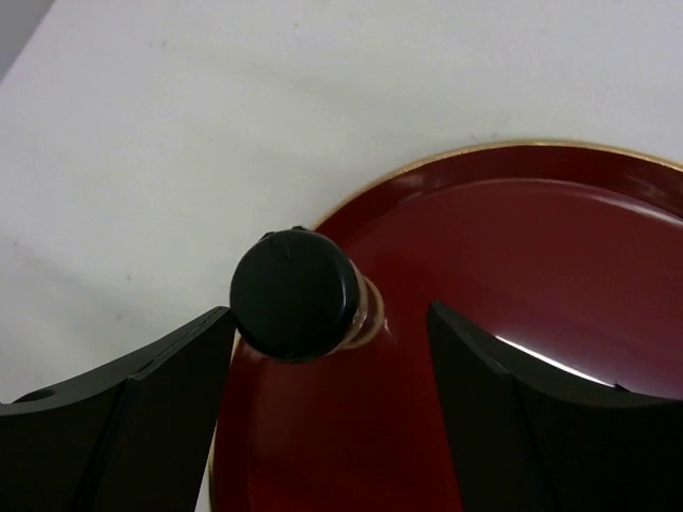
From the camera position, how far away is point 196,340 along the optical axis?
4.44 inches

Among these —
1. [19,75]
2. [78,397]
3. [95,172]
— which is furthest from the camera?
[19,75]

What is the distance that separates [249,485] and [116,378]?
0.522ft

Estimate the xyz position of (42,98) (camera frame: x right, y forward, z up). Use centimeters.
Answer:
(-23.3, 32.1, 12.5)

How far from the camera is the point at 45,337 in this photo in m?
0.264

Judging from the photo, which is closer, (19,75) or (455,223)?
(455,223)

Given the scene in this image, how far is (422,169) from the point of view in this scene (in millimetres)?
222

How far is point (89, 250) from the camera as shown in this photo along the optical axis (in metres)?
0.275

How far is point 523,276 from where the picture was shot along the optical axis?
0.218 m

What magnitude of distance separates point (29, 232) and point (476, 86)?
31.4cm

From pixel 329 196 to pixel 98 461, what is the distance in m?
0.200

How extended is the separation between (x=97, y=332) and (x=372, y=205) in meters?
0.186

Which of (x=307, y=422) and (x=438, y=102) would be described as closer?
(x=307, y=422)

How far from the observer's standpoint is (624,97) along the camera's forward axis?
236 mm

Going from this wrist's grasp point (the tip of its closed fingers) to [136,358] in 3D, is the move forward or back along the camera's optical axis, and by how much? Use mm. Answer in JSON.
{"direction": "back", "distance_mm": 53}

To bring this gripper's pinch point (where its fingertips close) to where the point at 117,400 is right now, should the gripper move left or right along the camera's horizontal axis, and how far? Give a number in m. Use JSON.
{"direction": "left", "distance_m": 0.036}

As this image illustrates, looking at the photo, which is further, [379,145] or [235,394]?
[379,145]

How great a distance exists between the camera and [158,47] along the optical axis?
312mm

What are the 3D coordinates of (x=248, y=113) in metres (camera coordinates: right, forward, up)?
(-0.064, 0.280, 0.098)

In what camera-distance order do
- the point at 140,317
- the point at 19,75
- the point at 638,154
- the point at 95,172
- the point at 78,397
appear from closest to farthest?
the point at 78,397, the point at 638,154, the point at 140,317, the point at 95,172, the point at 19,75

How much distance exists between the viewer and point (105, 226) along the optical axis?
277 mm

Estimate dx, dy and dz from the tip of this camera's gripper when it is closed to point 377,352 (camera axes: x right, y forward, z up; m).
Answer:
(0.023, 0.071, -0.029)

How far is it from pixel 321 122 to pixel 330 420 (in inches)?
7.02

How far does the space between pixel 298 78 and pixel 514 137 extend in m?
0.144

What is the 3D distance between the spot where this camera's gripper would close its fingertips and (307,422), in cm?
9.6

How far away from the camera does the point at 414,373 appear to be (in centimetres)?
21.4

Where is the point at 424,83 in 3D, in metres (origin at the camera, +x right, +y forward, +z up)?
(0.050, 0.261, 0.110)
